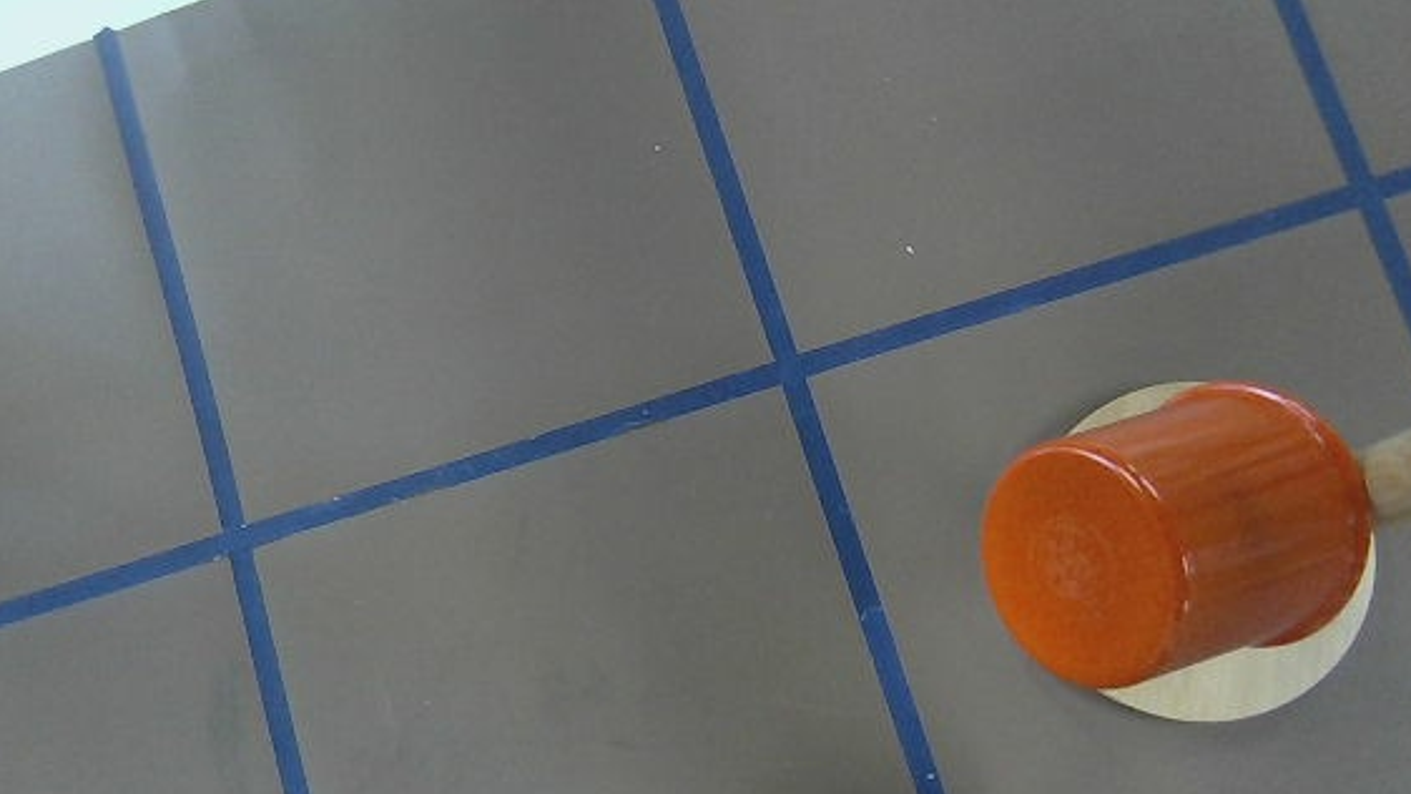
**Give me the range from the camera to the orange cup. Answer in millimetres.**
278 millimeters

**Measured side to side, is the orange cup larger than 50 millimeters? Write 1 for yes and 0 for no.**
1

